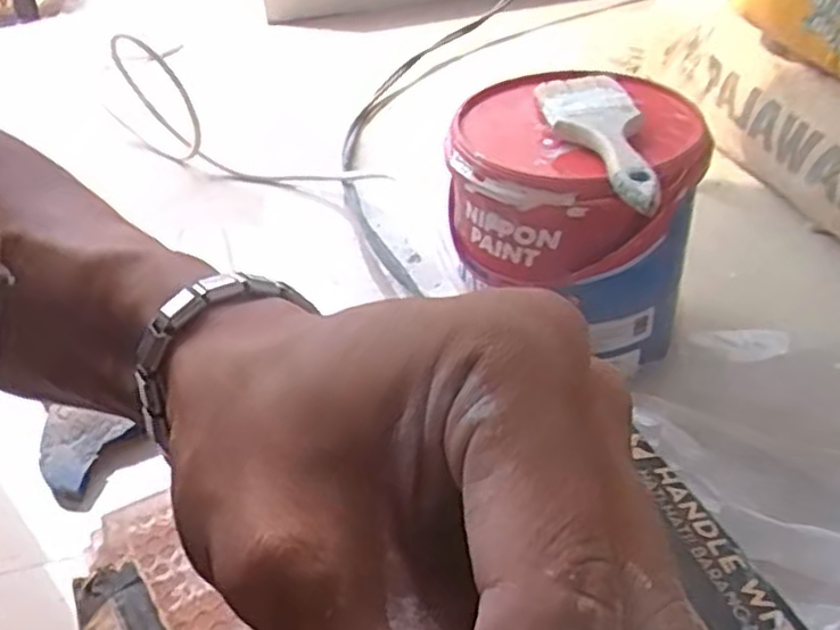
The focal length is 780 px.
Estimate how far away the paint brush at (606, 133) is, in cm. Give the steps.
Edge pixels: (535, 86), (658, 205)
True size parallel to the image plane ≈ 11.6 cm
Size in pixels = √((658 − 535)² + (205 − 86)²) = 171 px
Distance = focal length × true size ÷ size in pixels = 780 × 11.6 ÷ 171 = 52.9 cm
